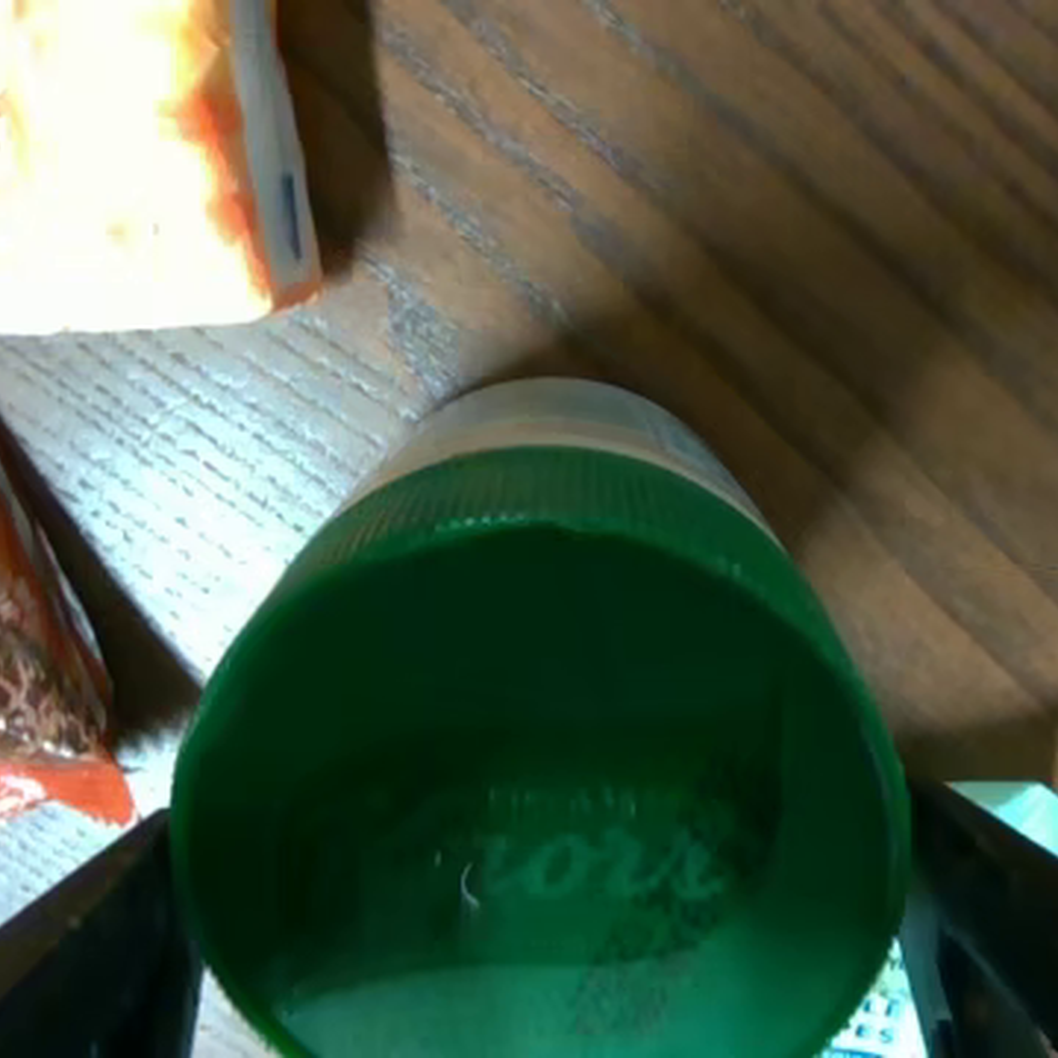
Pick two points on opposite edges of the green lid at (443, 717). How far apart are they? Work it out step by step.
Actual size ≈ 5.6 cm
Edges: (195, 717), (877, 717)
Size in pixels = 877 - 195 = 682 px
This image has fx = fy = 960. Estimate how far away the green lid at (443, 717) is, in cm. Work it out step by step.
Distance = focal length · actual size / size in pixels = 960 · 5.6 / 682 = 7.9 cm
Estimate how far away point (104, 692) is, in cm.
16.7
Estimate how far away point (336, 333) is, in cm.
15.5
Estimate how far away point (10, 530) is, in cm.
16.0
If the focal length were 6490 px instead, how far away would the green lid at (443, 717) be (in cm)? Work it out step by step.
Distance = focal length · actual size / size in pixels = 6490 · 5.6 / 682 = 53.3 cm
